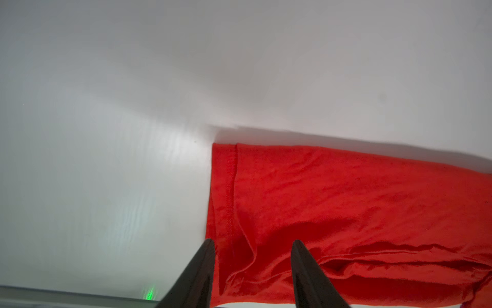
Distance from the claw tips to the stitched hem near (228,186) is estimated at 57 mm.
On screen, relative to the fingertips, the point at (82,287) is lower.
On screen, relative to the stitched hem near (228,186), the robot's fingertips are lower.
